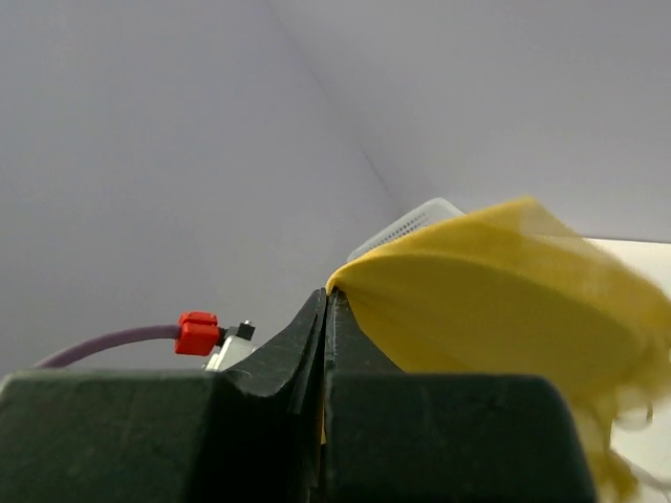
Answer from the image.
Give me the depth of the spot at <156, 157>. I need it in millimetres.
Looks like 735 mm.
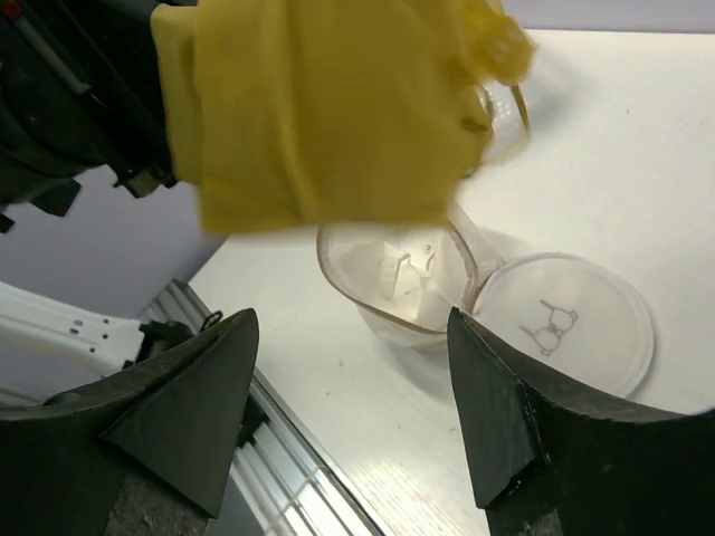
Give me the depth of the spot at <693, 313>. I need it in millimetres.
Looks like 394 mm.
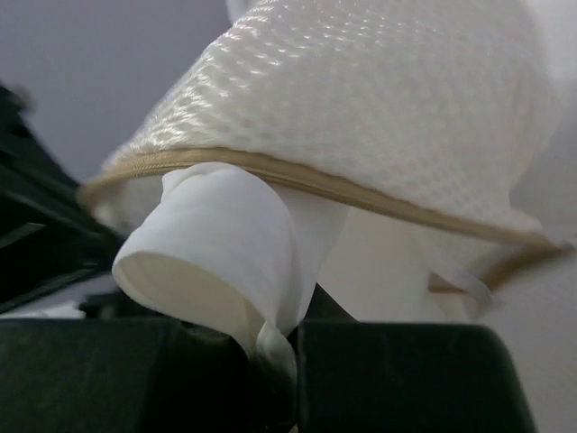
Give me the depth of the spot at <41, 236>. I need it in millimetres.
Looks like 127 mm.
